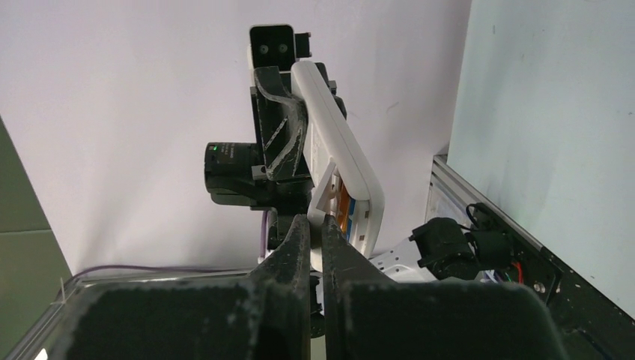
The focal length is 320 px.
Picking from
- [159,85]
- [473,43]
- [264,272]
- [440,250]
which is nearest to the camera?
[264,272]

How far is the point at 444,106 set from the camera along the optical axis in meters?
0.729

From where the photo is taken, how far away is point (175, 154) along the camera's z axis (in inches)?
28.31

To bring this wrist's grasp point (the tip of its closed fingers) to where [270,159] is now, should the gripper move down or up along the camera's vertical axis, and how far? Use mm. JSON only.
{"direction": "up", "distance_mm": 34}

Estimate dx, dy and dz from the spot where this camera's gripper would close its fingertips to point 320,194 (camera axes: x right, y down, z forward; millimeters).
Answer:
(1, -11, 1)

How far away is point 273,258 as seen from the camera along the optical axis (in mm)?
91

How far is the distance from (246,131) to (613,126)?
605mm

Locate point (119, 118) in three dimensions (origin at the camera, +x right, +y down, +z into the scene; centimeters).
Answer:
(-42.5, -13.4, 67.6)

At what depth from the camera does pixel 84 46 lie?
615mm

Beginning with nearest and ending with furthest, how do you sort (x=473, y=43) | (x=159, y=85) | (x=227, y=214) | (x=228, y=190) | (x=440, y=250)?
(x=228, y=190) < (x=440, y=250) < (x=473, y=43) < (x=159, y=85) < (x=227, y=214)

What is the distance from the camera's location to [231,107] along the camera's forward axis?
0.686m

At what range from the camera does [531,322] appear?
0.031 meters

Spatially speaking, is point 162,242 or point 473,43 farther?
point 162,242

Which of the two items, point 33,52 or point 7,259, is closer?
point 33,52

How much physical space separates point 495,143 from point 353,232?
0.492 meters

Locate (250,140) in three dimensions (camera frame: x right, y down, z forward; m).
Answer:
(-0.156, -0.091, 0.721)

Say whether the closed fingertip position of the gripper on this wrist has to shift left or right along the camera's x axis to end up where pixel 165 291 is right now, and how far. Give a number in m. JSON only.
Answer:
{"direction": "left", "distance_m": 0.016}

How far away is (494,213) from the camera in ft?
1.775

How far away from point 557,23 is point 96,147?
852 millimetres

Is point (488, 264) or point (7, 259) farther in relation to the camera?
point (7, 259)

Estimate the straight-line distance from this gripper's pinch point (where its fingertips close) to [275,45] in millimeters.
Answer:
210

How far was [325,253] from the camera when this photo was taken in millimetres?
97

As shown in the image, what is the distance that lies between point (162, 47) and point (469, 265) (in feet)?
2.205

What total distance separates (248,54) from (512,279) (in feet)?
1.609

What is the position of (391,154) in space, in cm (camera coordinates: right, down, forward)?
(16.9, -6.3, 76.8)

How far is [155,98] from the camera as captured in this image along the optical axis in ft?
2.181

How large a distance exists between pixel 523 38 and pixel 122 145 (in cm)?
77.6
